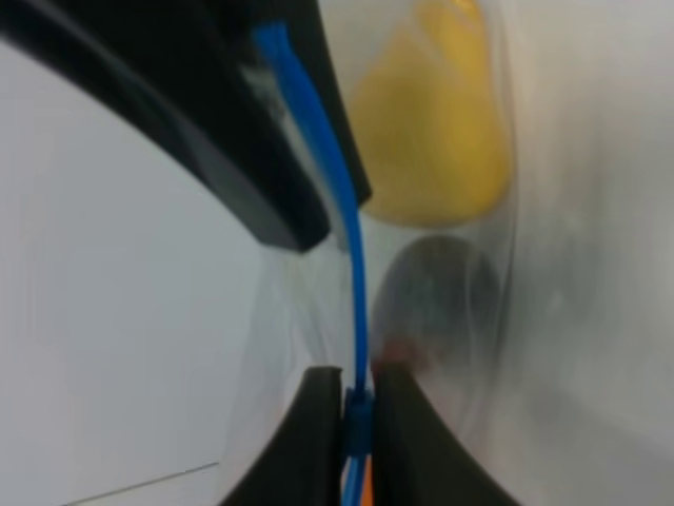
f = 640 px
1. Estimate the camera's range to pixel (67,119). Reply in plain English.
The estimated depth of pixel (67,119) from the camera is 38.1 cm.
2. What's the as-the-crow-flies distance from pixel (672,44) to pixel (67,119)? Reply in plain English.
Straight-line distance, pixel (672,44) to pixel (67,119): 32.0 cm.
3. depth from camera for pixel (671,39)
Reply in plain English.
In this image, the depth of pixel (671,39) is roughly 19.3 cm.
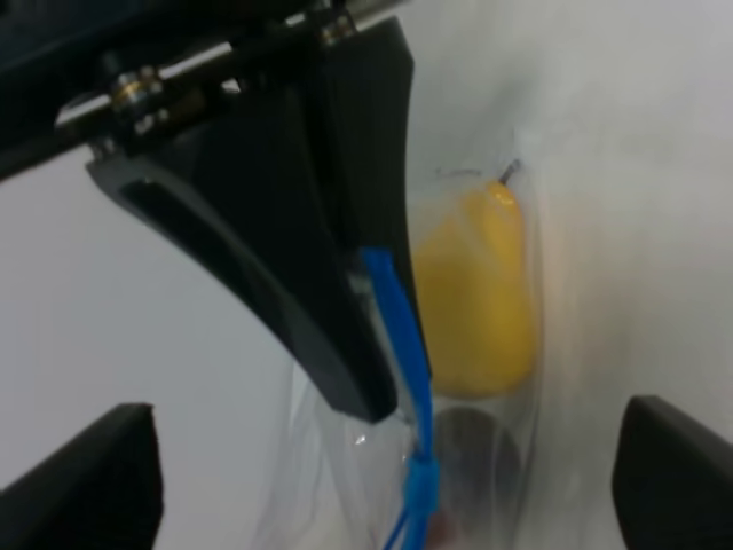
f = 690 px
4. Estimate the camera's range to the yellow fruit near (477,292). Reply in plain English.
The estimated depth of the yellow fruit near (477,292) from the camera is 24.6 cm.
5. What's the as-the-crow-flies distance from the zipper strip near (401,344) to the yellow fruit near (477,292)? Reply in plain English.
Straight-line distance, the zipper strip near (401,344) to the yellow fruit near (477,292): 11.4 cm.
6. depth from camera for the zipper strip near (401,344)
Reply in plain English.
In this image, the depth of the zipper strip near (401,344) is roughly 13.7 cm.
